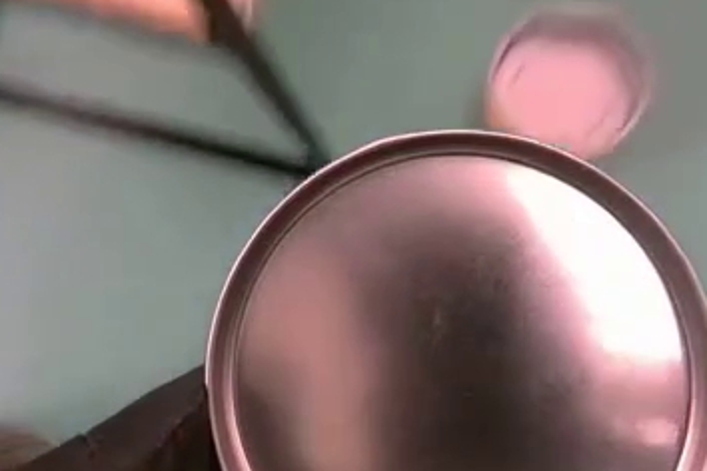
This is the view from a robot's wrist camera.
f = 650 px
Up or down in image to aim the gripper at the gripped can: Up
